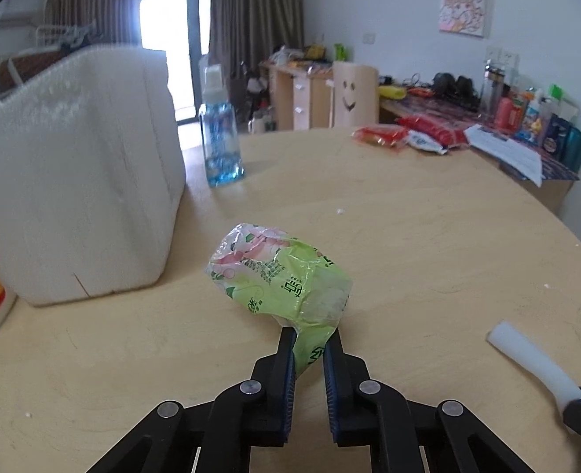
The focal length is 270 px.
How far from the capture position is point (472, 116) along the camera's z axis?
0.694 m

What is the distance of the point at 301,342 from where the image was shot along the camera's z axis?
10.5 centimetres

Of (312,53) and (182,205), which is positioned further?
(312,53)

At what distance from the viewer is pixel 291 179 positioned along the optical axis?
29.5cm

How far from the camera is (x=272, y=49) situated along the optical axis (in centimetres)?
279.6

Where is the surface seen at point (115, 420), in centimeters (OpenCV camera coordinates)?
(-10.3, 9.9, 10.3)

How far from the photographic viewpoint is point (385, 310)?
0.160 meters

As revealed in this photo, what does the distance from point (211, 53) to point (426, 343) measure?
3.625 metres

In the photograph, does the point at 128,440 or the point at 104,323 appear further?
the point at 104,323

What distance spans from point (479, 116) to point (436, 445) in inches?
41.08

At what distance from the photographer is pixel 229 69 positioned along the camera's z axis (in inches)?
108.94

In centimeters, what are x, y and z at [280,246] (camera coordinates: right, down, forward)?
(-0.5, 0.5, 12.1)

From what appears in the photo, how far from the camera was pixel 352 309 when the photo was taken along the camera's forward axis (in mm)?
162

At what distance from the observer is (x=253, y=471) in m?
0.090

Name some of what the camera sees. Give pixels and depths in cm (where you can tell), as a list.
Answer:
- stick [531, 363]: 10.8 cm
- blue spray bottle [221, 134]: 26.1 cm
- white foam box [74, 179]
- round wooden table [417, 240]: 21.3 cm

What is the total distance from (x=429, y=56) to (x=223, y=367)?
1.601m

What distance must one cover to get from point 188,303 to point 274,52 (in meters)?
3.502

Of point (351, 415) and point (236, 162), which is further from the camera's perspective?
point (236, 162)
